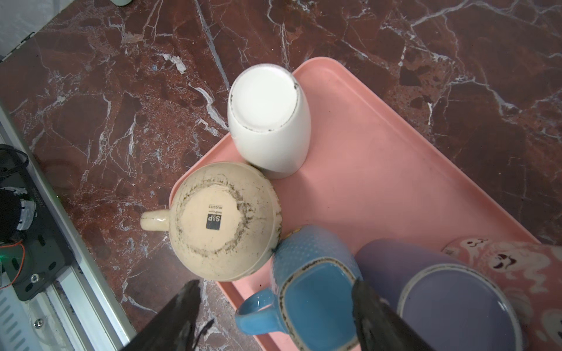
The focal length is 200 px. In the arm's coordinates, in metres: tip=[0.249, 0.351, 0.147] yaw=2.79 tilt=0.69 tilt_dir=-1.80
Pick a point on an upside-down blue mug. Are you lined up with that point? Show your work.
Upside-down blue mug: pixel (316, 291)
Where the gripper would land if lowered vertically: (281, 271)
Gap right in the image ≈ 0.023 m
Gap up in the image ≈ -0.008 m
Image right, in the arm's axes = (cos(yaw), sin(yaw)) = (cos(2.79), sin(2.79)) = (-0.939, 0.344)
Image up, in the arm's axes = (-sin(yaw), cos(yaw)) = (-0.344, -0.939)
Move = gap right × image right + gap up × image up = 0.023 × (-0.939, 0.344) + (-0.008) × (-0.344, -0.939) = (-0.019, 0.015) m
Goal = tip + move = (0.249, 0.351) + (-0.019, 0.015) = (0.230, 0.366) m
Distance to move = √((-0.019)² + 0.015²) = 0.024 m
Lined up (within 0.02 m)? 0.024 ≥ 0.02, so no
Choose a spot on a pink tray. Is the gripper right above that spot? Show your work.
Pink tray: pixel (364, 151)
Where the gripper would land if lowered vertically: (281, 271)
Gap right in the image ≈ 0.093 m
Gap up in the image ≈ 0.109 m
Image right, in the arm's axes = (cos(yaw), sin(yaw)) = (cos(2.79), sin(2.79)) = (-0.939, 0.344)
Image up, in the arm's axes = (-sin(yaw), cos(yaw)) = (-0.344, -0.939)
Move = gap right × image right + gap up × image up = 0.093 × (-0.939, 0.344) + 0.109 × (-0.344, -0.939) = (-0.125, -0.070) m
Goal = tip + move = (0.249, 0.351) + (-0.125, -0.070) = (0.124, 0.281) m
Distance to move = √((-0.125)² + (-0.070)²) = 0.143 m
Lined up (within 0.02 m)? 0.143 ≥ 0.02, so no
